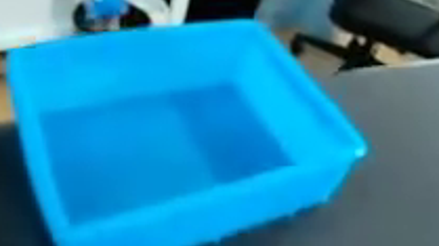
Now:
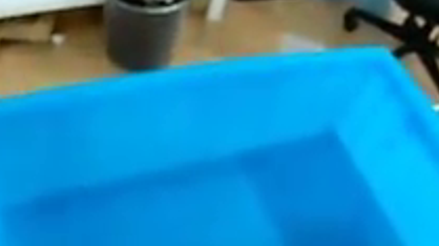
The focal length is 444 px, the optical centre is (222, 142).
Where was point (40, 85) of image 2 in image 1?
hidden
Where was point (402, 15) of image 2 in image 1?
[345, 38]
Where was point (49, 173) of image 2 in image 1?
[52, 95]
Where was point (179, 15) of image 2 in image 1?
hidden
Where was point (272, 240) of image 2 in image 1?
[190, 139]
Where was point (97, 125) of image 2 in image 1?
[82, 63]
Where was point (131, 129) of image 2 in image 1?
[100, 67]
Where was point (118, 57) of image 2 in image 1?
hidden
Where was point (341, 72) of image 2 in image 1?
[228, 35]
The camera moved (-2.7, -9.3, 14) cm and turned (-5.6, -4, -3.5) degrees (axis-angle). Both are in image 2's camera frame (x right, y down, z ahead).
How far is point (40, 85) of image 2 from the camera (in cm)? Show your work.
Match in image 1: hidden, so can't triangulate
Depth ≈ 118.9 cm
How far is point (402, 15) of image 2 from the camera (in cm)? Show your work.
Match in image 1: (345, 38)
Lens distortion: too large to triangulate
Depth ≈ 187.1 cm
